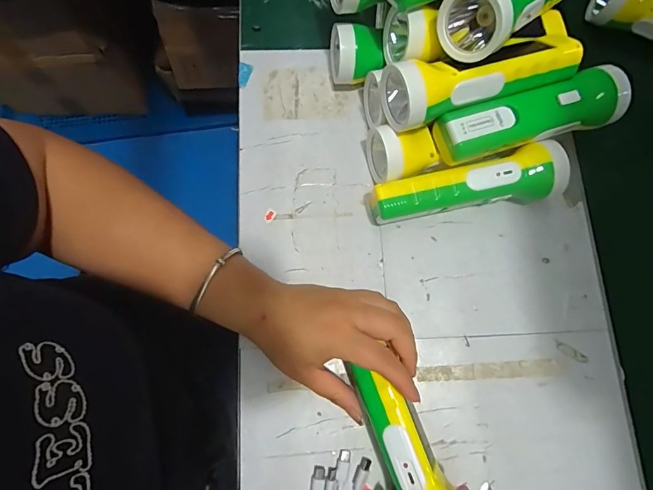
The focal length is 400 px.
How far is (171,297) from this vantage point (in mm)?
301

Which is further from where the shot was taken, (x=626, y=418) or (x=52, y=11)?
(x=52, y=11)

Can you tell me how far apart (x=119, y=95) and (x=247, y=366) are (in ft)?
3.338

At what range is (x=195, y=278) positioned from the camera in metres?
0.300

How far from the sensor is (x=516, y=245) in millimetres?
376

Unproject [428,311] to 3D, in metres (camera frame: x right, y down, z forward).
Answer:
(0.092, 0.059, 0.357)

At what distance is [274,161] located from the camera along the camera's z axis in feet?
1.263

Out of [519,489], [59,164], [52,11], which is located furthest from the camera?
[52,11]

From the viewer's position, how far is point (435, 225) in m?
0.376

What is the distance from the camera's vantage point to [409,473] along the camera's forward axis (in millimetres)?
287

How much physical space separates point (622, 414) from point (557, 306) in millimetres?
104

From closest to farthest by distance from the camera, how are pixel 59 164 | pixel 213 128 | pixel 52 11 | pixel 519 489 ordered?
1. pixel 59 164
2. pixel 519 489
3. pixel 52 11
4. pixel 213 128

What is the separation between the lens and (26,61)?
0.900m

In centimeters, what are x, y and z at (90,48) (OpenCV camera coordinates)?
(-53.9, -44.8, 91.0)

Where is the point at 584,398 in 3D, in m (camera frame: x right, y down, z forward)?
(0.224, 0.133, 0.346)

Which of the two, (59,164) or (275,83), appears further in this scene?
(275,83)

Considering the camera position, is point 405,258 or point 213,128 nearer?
point 405,258

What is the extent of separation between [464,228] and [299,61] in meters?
0.236

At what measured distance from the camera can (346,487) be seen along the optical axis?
0.318 metres

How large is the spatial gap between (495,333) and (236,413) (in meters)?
0.233

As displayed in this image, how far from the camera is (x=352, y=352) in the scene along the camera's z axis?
284 mm

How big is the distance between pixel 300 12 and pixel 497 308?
360mm

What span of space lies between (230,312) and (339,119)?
218 millimetres
